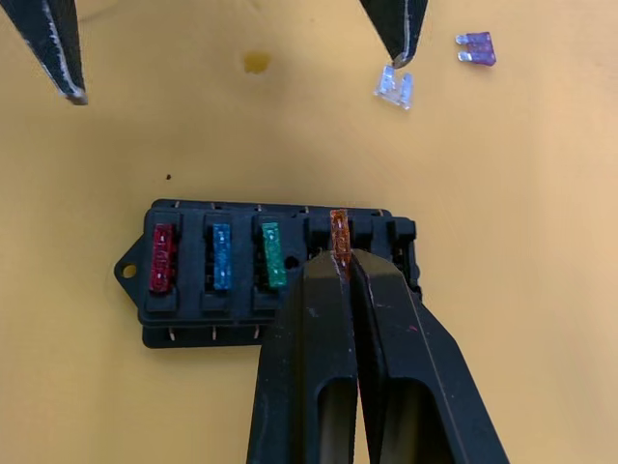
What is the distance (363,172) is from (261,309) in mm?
79

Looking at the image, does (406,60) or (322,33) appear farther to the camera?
(322,33)

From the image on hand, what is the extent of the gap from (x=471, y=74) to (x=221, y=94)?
127 mm

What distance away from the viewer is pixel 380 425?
0.062 meters

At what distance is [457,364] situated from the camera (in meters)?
0.062

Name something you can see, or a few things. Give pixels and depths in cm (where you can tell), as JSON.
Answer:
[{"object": "clear fuse", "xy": [394, 88]}, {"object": "purple fuse", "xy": [477, 47], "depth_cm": 19.5}, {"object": "orange blade fuse", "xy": [339, 229], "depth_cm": 10.6}]

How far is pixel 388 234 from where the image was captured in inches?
5.40

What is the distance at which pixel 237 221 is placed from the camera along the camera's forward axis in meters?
0.123

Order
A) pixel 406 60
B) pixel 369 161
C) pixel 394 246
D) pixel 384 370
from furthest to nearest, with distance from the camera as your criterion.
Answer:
pixel 369 161 > pixel 394 246 > pixel 406 60 > pixel 384 370

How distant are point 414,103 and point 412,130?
0.046 ft

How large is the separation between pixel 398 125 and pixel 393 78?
0.023 m

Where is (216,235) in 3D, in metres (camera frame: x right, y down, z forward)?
(-0.028, 0.001, 0.114)

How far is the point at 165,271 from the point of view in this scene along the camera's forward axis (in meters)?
0.108

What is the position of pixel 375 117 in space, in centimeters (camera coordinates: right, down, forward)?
(3.0, -5.2, 17.2)

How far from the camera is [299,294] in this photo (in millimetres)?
73

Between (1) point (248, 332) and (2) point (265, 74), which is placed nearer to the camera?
(1) point (248, 332)

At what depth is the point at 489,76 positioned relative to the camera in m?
0.195

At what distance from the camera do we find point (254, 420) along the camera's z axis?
56mm
